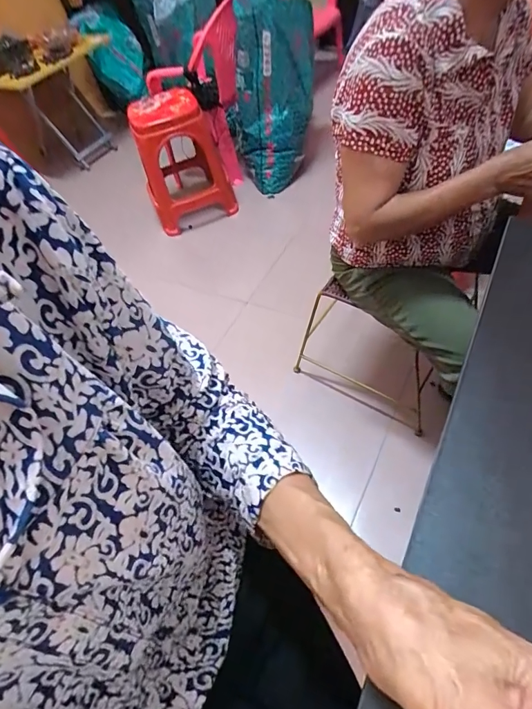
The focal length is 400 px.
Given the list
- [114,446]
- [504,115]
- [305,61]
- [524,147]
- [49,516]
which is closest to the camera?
[49,516]

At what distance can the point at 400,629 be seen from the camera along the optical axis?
169 millimetres

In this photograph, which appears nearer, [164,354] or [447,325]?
[164,354]

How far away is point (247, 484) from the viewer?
0.281 meters

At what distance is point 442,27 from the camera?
590 mm

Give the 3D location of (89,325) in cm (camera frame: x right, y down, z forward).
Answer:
(-9.3, -1.5, 21.1)

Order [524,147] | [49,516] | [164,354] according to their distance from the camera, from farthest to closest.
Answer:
[524,147] → [164,354] → [49,516]

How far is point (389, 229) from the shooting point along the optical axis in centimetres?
64.1

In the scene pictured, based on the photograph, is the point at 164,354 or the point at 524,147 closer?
the point at 164,354

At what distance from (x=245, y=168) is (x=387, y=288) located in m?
1.210

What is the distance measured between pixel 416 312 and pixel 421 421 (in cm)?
38.1

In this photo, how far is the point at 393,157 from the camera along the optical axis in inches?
24.60

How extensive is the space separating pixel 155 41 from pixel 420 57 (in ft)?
5.689

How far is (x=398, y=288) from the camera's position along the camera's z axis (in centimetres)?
76.7

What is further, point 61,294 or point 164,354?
point 164,354

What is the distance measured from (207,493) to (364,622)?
0.176 m

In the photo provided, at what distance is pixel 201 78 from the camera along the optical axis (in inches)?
63.11

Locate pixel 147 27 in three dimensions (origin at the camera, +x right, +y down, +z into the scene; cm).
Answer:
(-53.0, -146.2, 178.7)

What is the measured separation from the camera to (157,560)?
9.85 inches

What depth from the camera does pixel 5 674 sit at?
7.20 inches

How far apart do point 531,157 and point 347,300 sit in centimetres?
42.0

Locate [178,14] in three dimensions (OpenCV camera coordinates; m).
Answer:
(-0.349, -1.360, 1.598)

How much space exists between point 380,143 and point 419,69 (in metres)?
0.101
